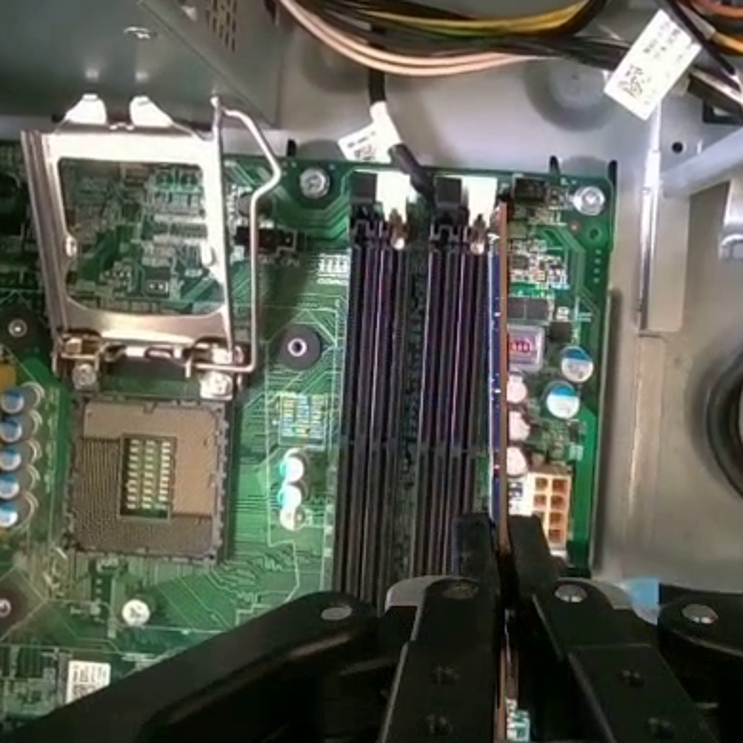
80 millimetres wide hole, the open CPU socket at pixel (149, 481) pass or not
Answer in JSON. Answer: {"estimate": true}
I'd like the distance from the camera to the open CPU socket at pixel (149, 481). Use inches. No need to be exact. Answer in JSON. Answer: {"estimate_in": 8}
